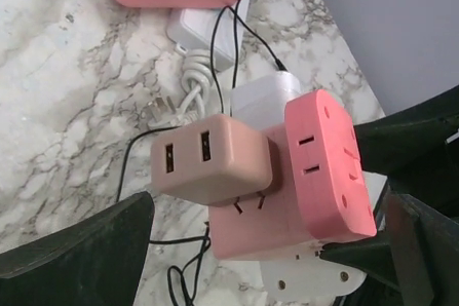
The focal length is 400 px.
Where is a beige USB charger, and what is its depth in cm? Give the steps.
Location: (212, 161)
Edge pixels: (152, 183), (268, 142)
Size in pixels = sqrt((268 - 152)^2 + (183 - 142)^2) = 123 px
Real size ≈ 5.1 cm
Distance = focal length * real size / size in pixels = 400 * 5.1 / 123 = 16.6 cm
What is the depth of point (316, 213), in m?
0.155
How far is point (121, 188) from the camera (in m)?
0.336
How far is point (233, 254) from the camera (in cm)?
19.3
